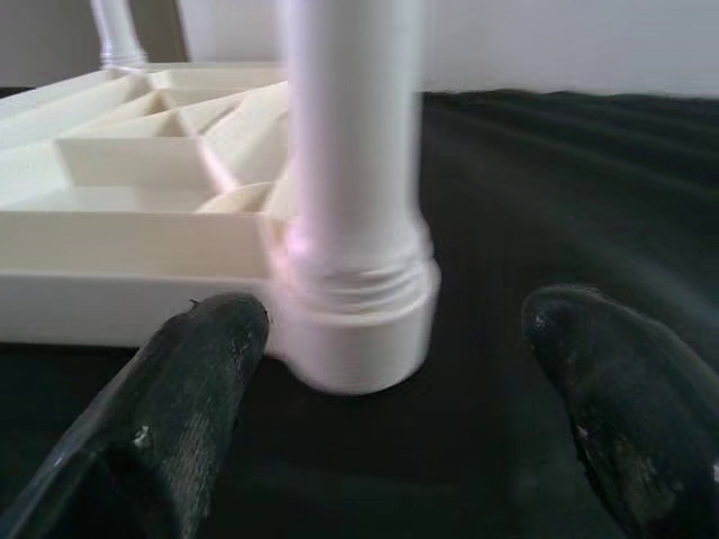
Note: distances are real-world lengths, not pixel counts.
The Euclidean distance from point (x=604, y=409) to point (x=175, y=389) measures 65 millimeters.
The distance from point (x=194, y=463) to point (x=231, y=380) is 16 millimeters.
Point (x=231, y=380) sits 80 millimeters from the camera.
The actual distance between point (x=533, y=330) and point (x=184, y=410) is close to 69 millimeters.
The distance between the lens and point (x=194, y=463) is 66 millimeters.
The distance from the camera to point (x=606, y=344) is 74 millimeters.
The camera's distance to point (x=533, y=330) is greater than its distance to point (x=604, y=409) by 25 millimeters.
